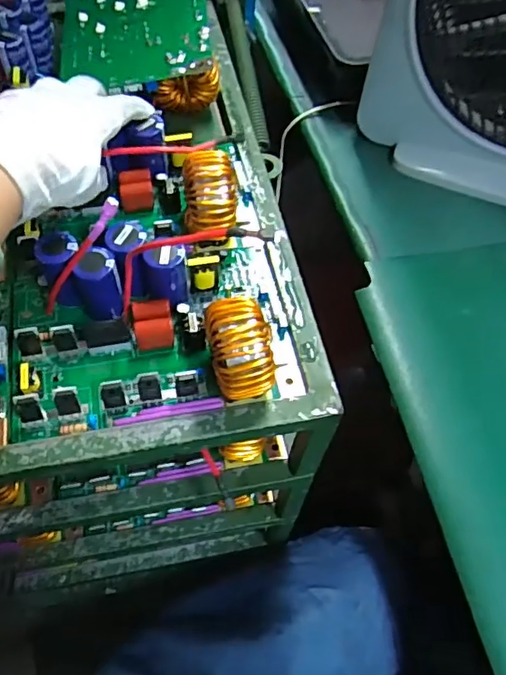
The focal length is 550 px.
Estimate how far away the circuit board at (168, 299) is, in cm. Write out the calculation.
Edges: (13, 330), (291, 330)
Real size: about 20.4 cm
Size in the image = 291 - 13 = 278 px
Distance = focal length * real size / size in the image = 550 * 20.4 / 278 = 40.4 cm
